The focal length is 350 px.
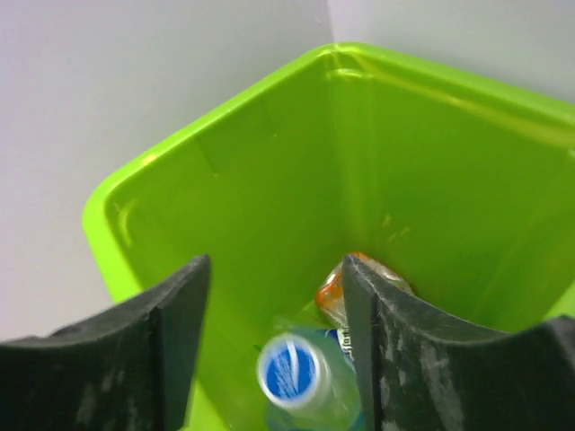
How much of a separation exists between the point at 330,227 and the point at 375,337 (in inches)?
15.74

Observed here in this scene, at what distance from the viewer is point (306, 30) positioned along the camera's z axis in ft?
1.29

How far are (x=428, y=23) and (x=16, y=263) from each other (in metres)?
0.46

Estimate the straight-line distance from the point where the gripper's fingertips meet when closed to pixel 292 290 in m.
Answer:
0.35

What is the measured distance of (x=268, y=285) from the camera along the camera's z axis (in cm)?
44.8

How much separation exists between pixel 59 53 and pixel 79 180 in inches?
4.74

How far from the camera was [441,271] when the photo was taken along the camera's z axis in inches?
16.45

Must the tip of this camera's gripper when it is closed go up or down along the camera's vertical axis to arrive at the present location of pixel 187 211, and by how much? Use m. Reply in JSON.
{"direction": "up", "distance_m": 0.026}

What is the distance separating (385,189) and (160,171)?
26.2 centimetres

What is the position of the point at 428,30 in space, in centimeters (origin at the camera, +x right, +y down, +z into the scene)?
(12.1, -16.4, 30.5)

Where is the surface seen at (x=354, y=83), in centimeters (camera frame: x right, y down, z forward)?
(6.5, -13.8, 35.8)

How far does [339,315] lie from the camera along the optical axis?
0.46 meters

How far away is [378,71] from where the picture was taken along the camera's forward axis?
33.0 centimetres

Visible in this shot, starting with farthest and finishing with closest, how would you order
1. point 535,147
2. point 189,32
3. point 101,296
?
1. point 101,296
2. point 189,32
3. point 535,147

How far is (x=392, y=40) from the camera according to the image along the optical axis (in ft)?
1.13

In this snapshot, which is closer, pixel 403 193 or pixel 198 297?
pixel 198 297

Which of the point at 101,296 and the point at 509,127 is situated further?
the point at 101,296

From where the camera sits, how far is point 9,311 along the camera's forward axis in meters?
0.38

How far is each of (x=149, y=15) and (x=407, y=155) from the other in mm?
275

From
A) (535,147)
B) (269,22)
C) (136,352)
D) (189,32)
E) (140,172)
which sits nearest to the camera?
(136,352)

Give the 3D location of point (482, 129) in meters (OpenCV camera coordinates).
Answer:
(0.152, -0.070, 0.277)

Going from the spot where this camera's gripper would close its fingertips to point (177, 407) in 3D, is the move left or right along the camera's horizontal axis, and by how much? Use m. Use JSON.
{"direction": "left", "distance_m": 0.027}

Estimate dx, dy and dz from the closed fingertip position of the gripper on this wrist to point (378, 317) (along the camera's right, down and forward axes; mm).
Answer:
(28, 5, -62)

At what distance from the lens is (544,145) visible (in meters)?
0.24

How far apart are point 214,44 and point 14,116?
185 mm

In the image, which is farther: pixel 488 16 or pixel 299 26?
pixel 299 26

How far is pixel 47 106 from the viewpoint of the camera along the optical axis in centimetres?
29.6
